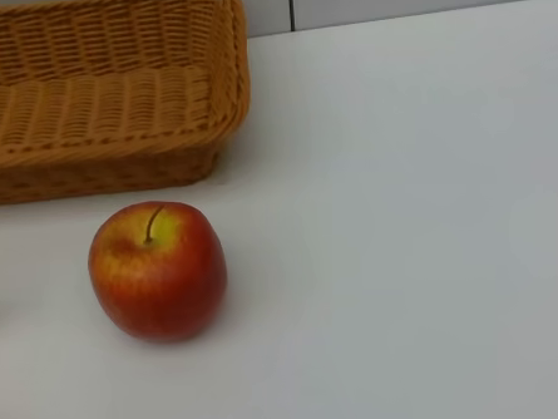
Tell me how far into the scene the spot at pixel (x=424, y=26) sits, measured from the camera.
0.674 m
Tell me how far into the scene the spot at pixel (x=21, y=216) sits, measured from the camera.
0.544 m
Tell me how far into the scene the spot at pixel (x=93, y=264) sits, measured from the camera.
0.419 m
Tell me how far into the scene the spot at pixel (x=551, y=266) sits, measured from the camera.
0.469 m
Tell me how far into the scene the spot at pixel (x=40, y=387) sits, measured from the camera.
0.437 m
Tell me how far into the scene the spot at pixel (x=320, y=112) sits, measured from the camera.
0.601 m
